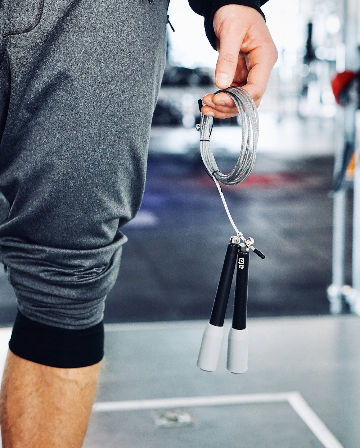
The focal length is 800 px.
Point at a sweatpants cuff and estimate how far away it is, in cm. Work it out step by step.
Location: (56, 344)
Edge pixels: (10, 338), (103, 349)
Apparent span = sqrt((103 - 10)^2 + (349 - 338)^2) = 94 px
True span: about 12.0 cm
Depth = focal length * true span / apparent span = 800 * 12.0 / 94 = 102.1 cm
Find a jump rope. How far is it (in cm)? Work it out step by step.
Location: (234, 245)
Edge pixels: (228, 368), (237, 88)
Apparent span = sqrt((237 - 228)^2 + (368 - 88)^2) = 280 px
True span: about 33.1 cm
Depth = focal length * true span / apparent span = 800 * 33.1 / 280 = 94.6 cm
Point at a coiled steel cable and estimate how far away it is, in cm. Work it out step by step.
Location: (244, 150)
Edge pixels: (234, 87), (247, 247)
Apparent span = sqrt((247 - 234)^2 + (247 - 87)^2) = 161 px
True span: about 19.3 cm
Depth = focal length * true span / apparent span = 800 * 19.3 / 161 = 95.9 cm
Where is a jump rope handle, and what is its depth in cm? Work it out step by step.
Location: (217, 313)
Edge pixels: (206, 369), (235, 236)
Apparent span = sqrt((235 - 206)^2 + (369 - 236)^2) = 136 px
True span: about 16.1 cm
Depth = focal length * true span / apparent span = 800 * 16.1 / 136 = 94.7 cm
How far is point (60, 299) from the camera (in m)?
1.00
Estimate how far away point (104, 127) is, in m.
0.97
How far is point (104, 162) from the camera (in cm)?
98.2
